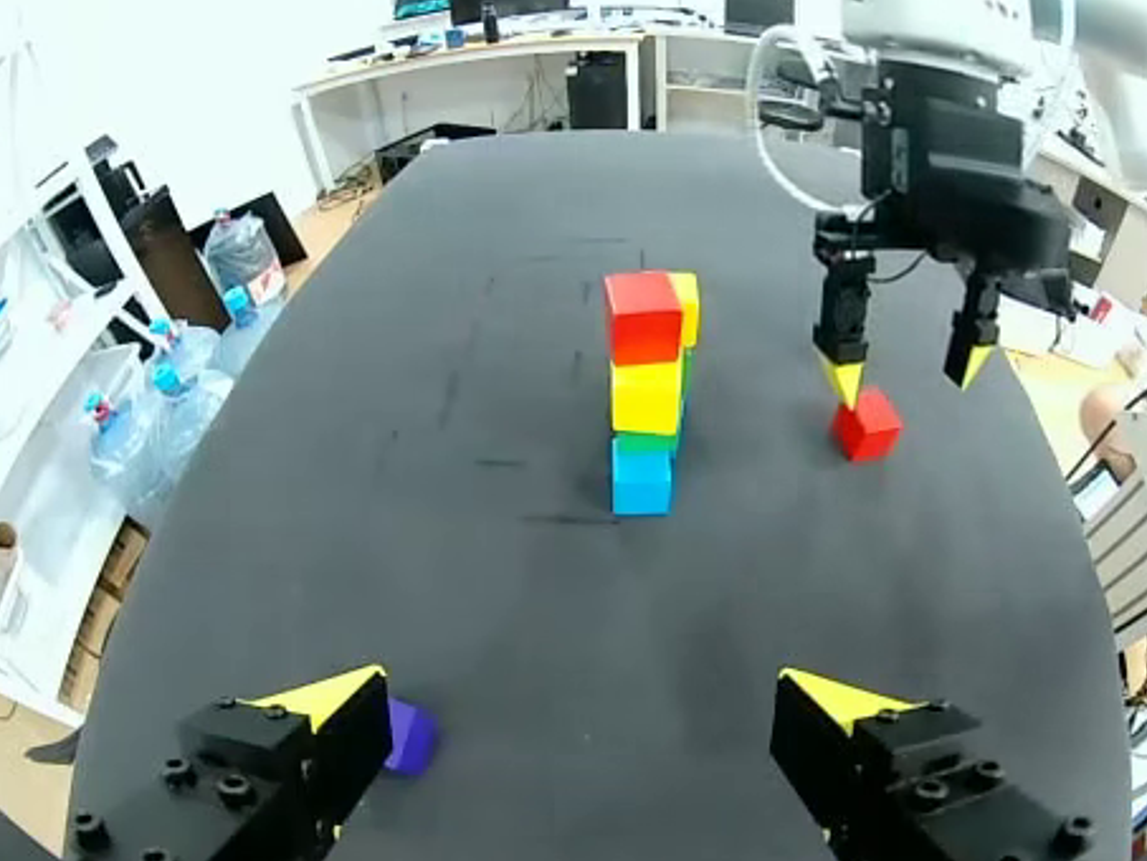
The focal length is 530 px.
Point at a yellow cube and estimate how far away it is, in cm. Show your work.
Position in the image: (646, 393)
Endpoints: (611, 396), (679, 396)
Size in the image = 679 - 611 = 68 px
True size ≈ 3.0 cm
Distance from the camera = focal length × true size / size in the image = 530 × 3.0 / 68 = 23.4 cm
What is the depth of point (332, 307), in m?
0.440
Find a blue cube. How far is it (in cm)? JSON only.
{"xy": [641, 472], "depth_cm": 27.2}
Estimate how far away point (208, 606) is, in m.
0.269
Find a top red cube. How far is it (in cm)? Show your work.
Position in the image: (641, 300)
Endpoints: (607, 320), (683, 315)
Size in the image = √((683 - 607)² + (320 - 315)²) = 76 px
True size ≈ 3.2 cm
Distance from the camera = focal length × true size / size in the image = 530 × 3.2 / 76 = 22.3 cm
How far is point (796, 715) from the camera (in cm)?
8.9
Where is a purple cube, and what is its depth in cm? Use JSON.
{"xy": [411, 725], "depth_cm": 20.4}
